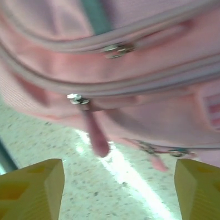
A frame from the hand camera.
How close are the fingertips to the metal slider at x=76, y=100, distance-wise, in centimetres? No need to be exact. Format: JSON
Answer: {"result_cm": 6}
